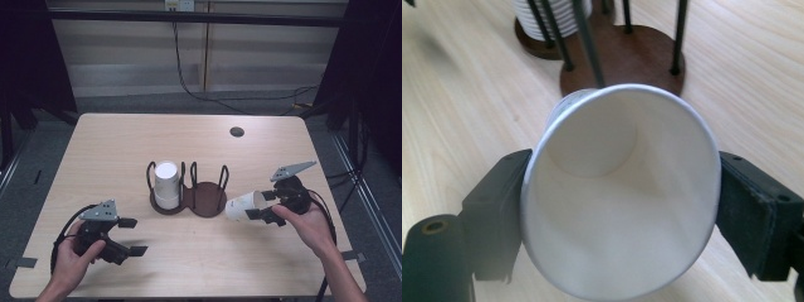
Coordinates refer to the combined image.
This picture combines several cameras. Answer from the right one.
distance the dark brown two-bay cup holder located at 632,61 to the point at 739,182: 0.18 m.
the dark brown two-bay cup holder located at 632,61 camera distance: 0.23 m.
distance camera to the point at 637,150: 0.15 m.
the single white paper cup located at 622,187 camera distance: 0.14 m.
